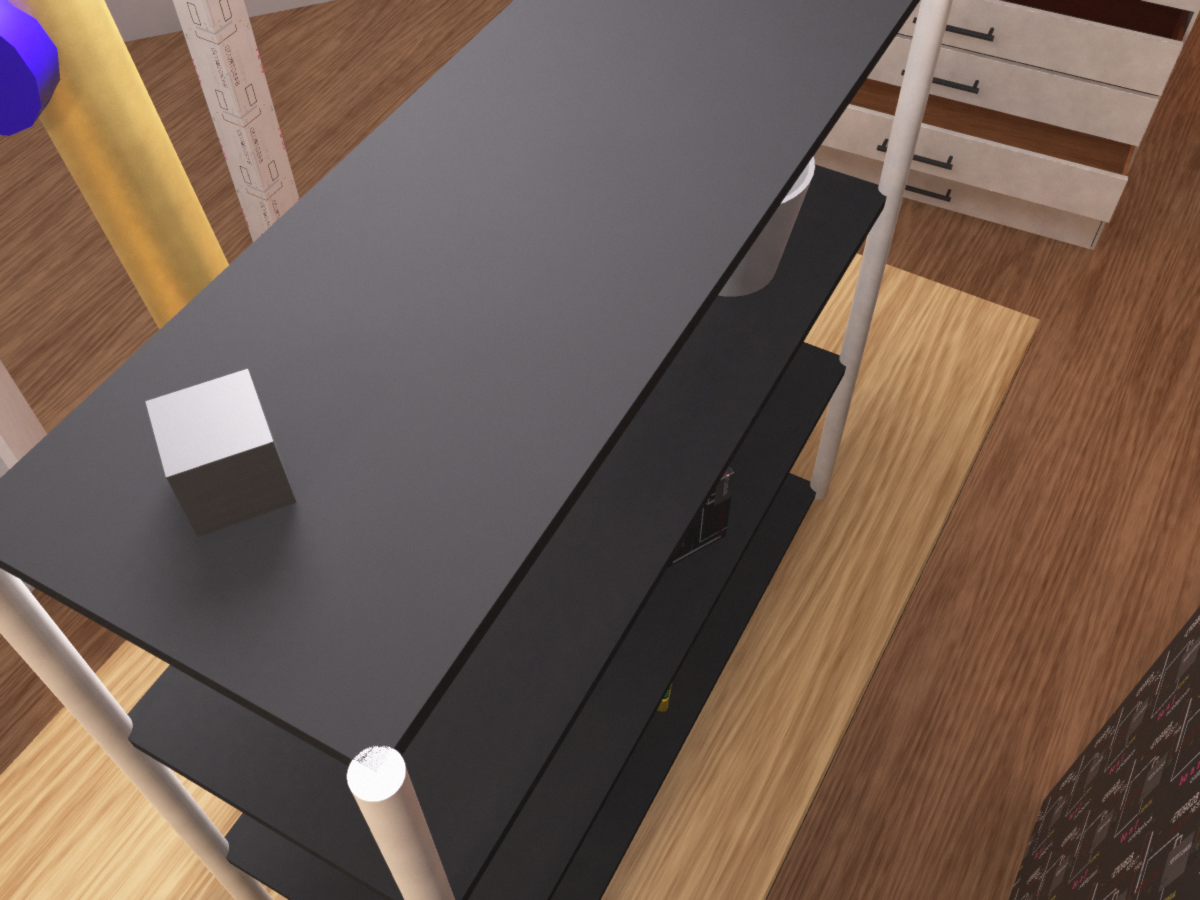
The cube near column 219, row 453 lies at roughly 36 centimetres from the camera.
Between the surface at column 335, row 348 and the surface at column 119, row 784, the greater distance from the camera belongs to the surface at column 119, row 784.
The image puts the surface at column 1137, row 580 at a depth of 201 centimetres.
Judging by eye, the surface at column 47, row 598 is 201 centimetres from the camera.
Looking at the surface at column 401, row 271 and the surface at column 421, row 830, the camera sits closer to the surface at column 421, row 830.
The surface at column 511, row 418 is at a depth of 41 centimetres.
